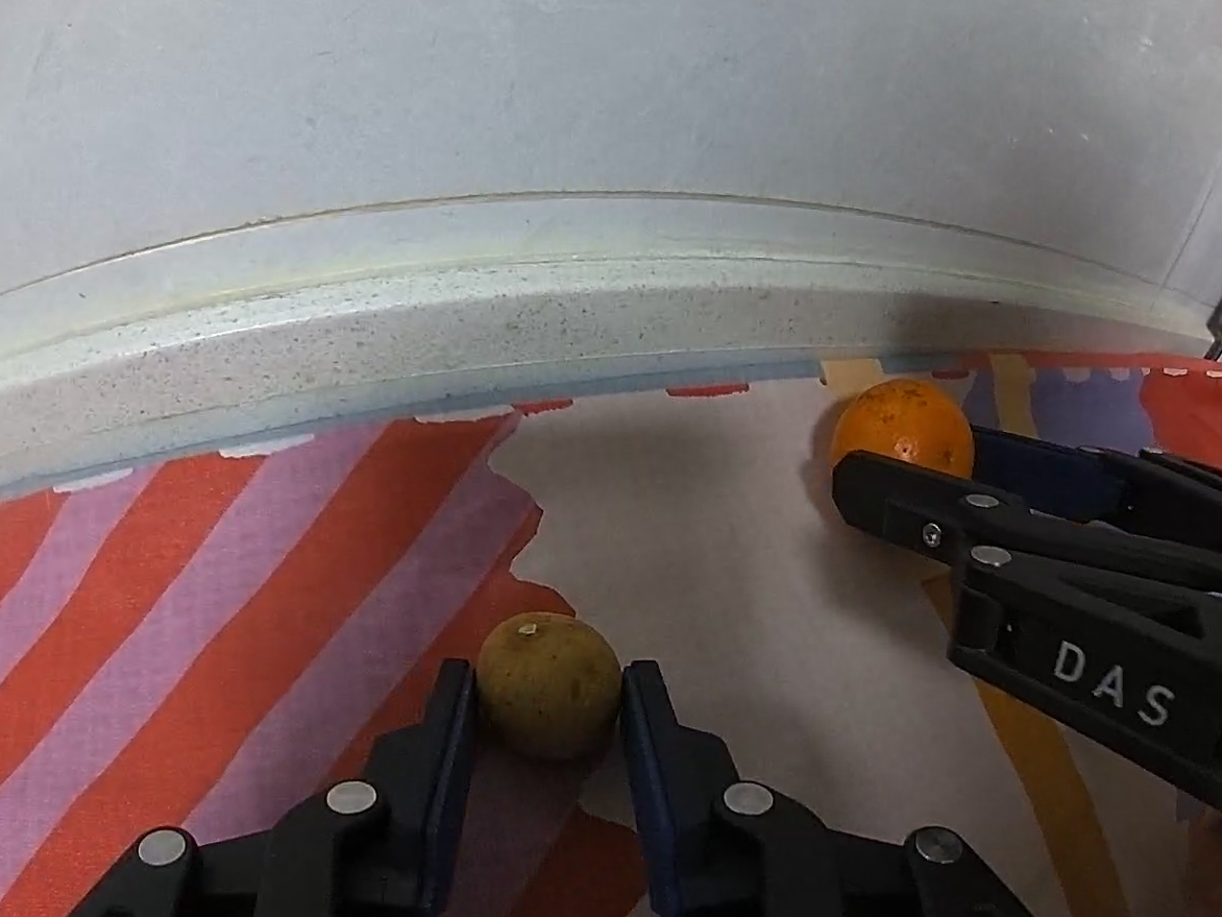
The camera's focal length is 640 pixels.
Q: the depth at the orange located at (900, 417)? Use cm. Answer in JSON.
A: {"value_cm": 14.4}
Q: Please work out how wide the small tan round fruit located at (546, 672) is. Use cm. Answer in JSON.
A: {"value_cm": 2.5}
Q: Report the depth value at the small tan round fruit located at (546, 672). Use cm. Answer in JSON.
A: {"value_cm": 10.8}
